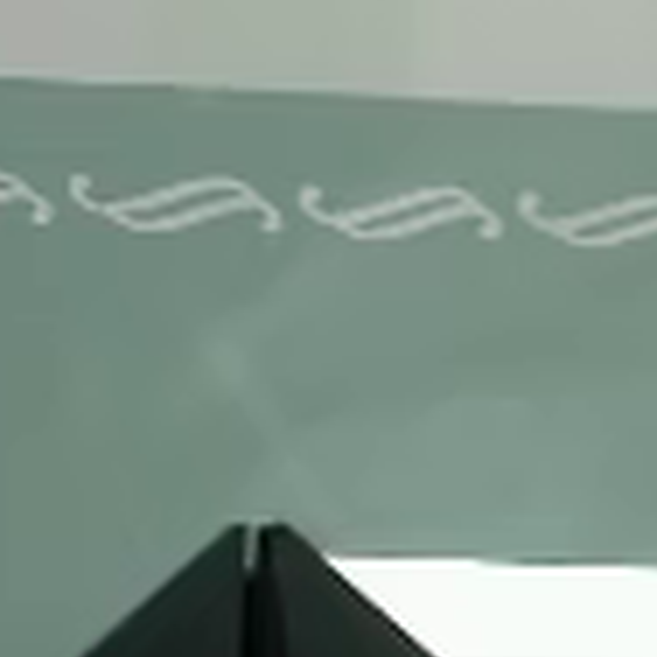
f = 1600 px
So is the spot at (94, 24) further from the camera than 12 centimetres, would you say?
Yes

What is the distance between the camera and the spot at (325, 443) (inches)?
11.5

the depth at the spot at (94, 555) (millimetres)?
293

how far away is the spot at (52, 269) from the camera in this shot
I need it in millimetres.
268

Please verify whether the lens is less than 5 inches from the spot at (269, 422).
No

